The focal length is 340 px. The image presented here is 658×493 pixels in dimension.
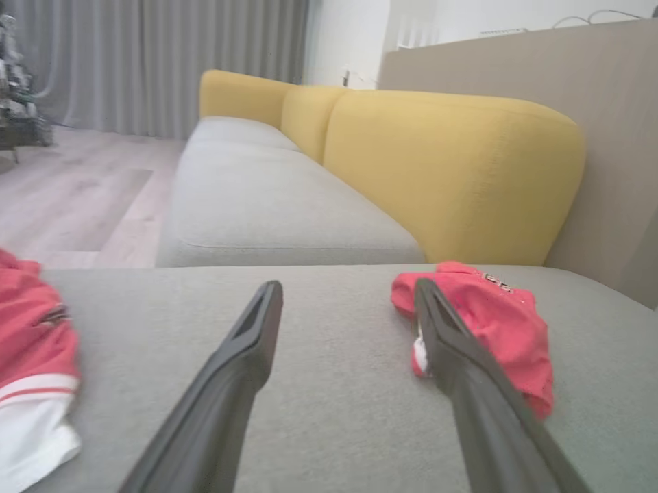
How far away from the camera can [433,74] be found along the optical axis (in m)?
1.320

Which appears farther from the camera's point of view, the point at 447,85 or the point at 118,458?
the point at 447,85

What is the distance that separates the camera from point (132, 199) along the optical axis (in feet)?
5.441

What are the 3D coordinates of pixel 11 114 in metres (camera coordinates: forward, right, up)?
(2.109, -2.041, 0.846)

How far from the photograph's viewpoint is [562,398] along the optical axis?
1.027 feet

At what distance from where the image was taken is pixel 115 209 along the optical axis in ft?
4.982

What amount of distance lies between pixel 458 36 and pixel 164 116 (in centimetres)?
279.0

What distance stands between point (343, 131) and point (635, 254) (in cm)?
105.6

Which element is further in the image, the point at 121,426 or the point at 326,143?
the point at 326,143

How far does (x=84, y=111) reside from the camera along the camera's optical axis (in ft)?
9.962

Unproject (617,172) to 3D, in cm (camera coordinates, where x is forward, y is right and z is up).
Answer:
(67.1, 61.5, 15.9)

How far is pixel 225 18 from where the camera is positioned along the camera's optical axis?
304.5 cm

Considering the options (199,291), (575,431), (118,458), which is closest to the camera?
(118,458)

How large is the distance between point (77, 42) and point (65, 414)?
3763mm

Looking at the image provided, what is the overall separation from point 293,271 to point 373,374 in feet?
0.664

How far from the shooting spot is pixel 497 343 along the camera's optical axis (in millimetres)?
277

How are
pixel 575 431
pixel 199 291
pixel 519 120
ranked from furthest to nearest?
pixel 519 120 → pixel 199 291 → pixel 575 431

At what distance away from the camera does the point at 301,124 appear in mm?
1973

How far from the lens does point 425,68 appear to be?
137.9 centimetres

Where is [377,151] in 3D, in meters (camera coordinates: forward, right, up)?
(1.078, 0.155, 0.309)

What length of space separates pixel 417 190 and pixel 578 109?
0.429 metres

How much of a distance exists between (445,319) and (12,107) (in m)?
3.055

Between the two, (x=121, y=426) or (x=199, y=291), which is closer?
(x=121, y=426)
